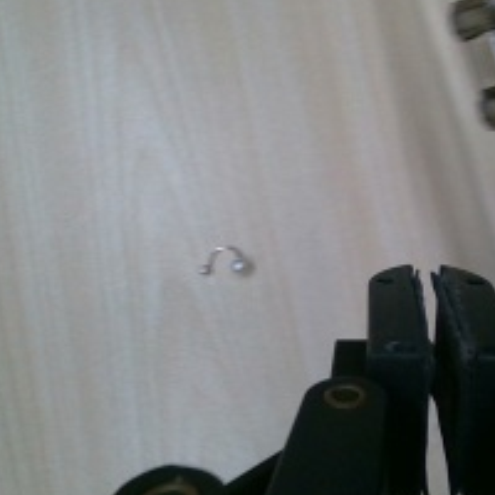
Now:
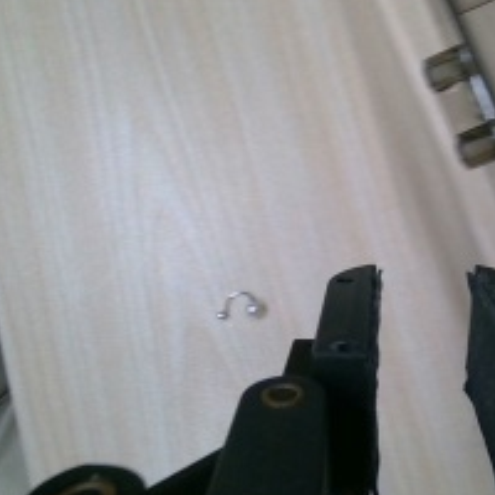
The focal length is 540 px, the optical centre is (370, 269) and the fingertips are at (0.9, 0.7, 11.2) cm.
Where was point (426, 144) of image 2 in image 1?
[441, 102]
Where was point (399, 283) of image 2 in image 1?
[401, 251]
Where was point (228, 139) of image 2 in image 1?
[224, 78]
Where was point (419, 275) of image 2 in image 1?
[422, 244]
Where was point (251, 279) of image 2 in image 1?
[239, 233]
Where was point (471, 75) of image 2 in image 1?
out of view
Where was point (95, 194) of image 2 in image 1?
[71, 126]
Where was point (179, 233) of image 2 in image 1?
[163, 177]
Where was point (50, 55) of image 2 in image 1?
out of view
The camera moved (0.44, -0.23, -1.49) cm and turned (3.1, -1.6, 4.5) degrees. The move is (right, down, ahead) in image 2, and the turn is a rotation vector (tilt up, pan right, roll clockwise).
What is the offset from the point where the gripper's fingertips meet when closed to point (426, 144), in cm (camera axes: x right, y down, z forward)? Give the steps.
Same point in image 1: (441, 102)
Lens distortion: small
With the camera's turn undone = (441, 102) rotated by (-3.1, 1.6, -4.5) degrees = (443, 127)
Shift in x = 443 - 426 = 17 px
Pixels from centre = 443 - 370 = 73 px
Depth = (focal length · move right - pixels from centre · move ahead) / shift = (540 · 0.44 - 73 · (-1.49)) / 17 = (237.6 - (-108.77)) / 17 = 346.37 / 17 = 20.4 cm
Right of the camera = (x - centre x) · depth / focal length = (426 - 370) · 20.4 / 540 = 2.1 cm
Down from the camera = (y - centre y) · depth / focal length = (144 - 269) · 20.4 / 540 = -4.7 cm
Offset = (right, down, depth) - fingertips = (2.1, -4.7, 20.4) - (0.9, 0.7, 11.2) = (1.2, -5.4, 9.2) cm
Would closing now pinch that exact spot? no
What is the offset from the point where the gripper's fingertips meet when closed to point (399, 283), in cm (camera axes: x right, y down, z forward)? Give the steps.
Same point in image 1: (401, 251)
Lens distortion: small
With the camera's turn undone = (401, 251) rotated by (-3.1, 1.6, -4.5) degrees = (416, 277)
Shift in x = 416 - 399 = 17 px
Pixels from centre = 416 - 370 = 46 px
Depth = (focal length · move right - pixels from centre · move ahead) / shift = (540 · 0.44 - 46 · (-1.49)) / 17 = (237.6 - (-68.54)) / 17 = 306.14 / 17 = 18.0 cm
Right of the camera = (x - centre x) · depth / focal length = (399 - 370) · 18.0 / 540 = 1.0 cm
Down from the camera = (y - centre y) · depth / focal length = (283 - 269) · 18.0 / 540 = 0.5 cm
Offset = (right, down, depth) - fingertips = (1.0, 0.5, 18.0) - (0.9, 0.7, 11.2) = (0.1, -0.2, 6.8) cm
Would closing now pinch that exact spot? no
